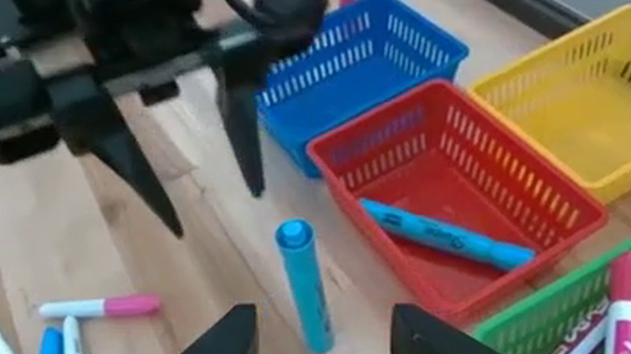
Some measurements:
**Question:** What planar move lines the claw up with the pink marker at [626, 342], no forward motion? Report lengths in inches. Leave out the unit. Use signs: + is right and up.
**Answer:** +6.2, -3.6

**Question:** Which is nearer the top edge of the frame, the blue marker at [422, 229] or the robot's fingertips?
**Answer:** the blue marker at [422, 229]

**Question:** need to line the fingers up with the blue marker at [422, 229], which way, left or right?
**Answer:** right

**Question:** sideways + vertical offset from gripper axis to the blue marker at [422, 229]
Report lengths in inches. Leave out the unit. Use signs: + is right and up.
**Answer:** +3.5, -3.1

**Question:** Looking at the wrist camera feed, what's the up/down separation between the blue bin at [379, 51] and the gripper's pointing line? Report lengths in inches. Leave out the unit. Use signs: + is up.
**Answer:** +0.9

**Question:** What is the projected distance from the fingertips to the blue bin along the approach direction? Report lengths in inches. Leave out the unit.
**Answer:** 16.8

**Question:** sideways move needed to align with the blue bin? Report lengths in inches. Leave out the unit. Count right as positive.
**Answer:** +3.3

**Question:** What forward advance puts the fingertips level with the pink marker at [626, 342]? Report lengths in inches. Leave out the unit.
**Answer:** 5.4

